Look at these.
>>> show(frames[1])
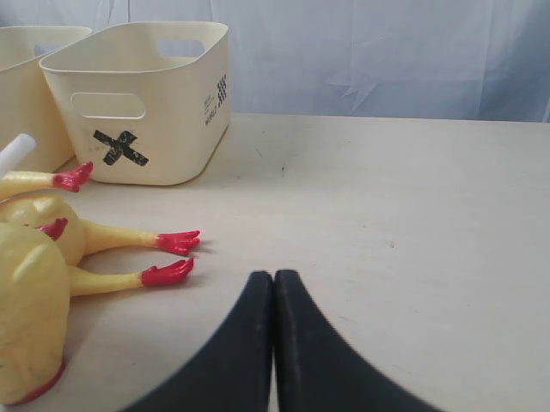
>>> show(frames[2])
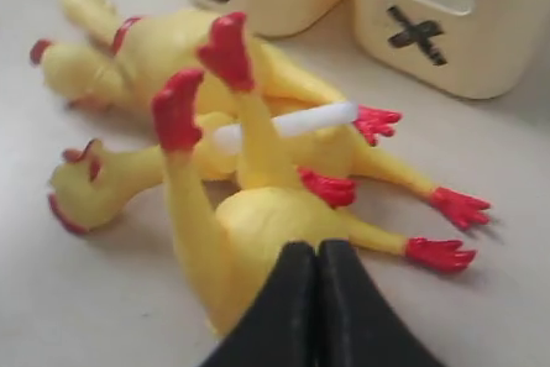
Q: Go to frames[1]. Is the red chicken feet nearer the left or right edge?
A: left
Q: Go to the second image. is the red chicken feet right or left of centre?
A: right
